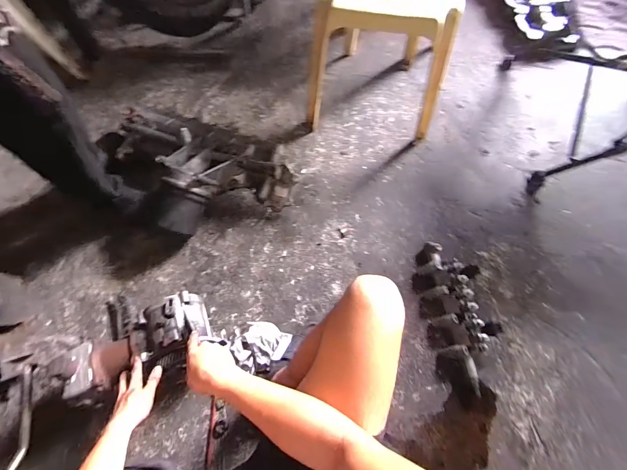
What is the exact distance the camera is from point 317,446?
15.57 inches

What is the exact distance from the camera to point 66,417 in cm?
80.9

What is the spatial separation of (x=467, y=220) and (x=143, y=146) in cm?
112.6

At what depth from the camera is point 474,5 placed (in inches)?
59.41

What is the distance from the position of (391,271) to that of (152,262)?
756 mm

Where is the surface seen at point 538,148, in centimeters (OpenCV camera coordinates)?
(77.4, -29.6, 106.6)

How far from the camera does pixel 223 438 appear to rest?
783 mm

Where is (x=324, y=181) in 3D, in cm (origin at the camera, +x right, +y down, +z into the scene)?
(3.7, -18.2, 106.2)

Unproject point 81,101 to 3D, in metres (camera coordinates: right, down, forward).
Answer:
(-0.944, -0.547, 1.267)

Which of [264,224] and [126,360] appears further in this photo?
[264,224]

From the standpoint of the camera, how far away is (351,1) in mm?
833

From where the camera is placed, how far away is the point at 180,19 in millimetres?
1422

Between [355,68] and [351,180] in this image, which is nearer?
[351,180]

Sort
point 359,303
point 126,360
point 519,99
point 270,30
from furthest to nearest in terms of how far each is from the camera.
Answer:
point 270,30, point 519,99, point 126,360, point 359,303

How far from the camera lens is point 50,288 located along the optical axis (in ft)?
3.09

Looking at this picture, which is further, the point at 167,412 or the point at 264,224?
the point at 264,224

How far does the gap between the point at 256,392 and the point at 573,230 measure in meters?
1.12

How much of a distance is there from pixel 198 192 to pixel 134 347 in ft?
1.43

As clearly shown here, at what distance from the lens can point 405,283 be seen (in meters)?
0.94

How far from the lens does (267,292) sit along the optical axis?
93.7 cm

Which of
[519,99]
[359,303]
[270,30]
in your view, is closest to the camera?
[359,303]

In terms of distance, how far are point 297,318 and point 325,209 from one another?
0.37 meters

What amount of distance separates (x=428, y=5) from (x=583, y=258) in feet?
2.98
